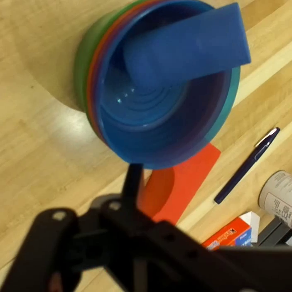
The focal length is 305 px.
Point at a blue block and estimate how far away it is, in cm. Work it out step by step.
Pixel: (193, 47)
Edge pixels: (178, 21), (193, 79)
Span in the image = sqrt((193 - 178)^2 + (79 - 21)^2) = 60 px
Physical span: about 3.8 cm
Depth = focal length * physical span / span in the image = 305 * 3.8 / 60 = 19.3 cm
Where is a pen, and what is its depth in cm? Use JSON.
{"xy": [248, 165], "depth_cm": 42.5}
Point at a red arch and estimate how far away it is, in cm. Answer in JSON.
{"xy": [193, 179], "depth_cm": 30.9}
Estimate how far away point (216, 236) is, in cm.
45.2
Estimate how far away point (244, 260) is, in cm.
8.9
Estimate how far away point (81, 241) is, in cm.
10.7
